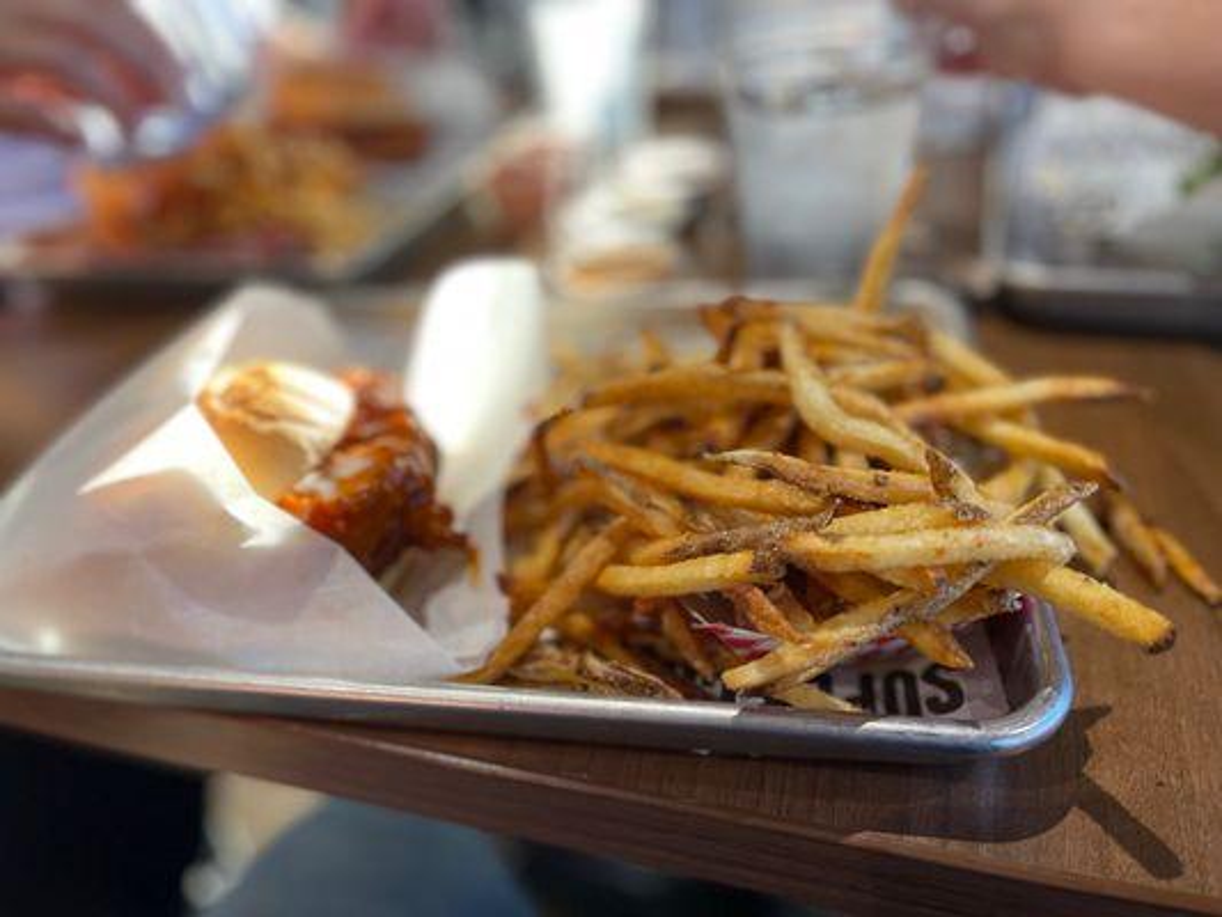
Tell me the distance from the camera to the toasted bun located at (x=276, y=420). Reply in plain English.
That's 0.580 m.
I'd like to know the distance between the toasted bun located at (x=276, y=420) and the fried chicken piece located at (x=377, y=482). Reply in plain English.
Around 0.048 m, point to point.
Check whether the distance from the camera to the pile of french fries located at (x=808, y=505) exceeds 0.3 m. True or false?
True
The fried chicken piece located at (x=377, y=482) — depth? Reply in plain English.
About 0.562 m from the camera.
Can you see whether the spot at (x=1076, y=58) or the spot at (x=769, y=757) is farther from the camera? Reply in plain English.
That's the spot at (x=1076, y=58).
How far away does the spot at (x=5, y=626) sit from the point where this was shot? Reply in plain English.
About 0.548 m from the camera.
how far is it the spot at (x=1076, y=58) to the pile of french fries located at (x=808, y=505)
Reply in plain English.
Around 0.304 m, point to point.
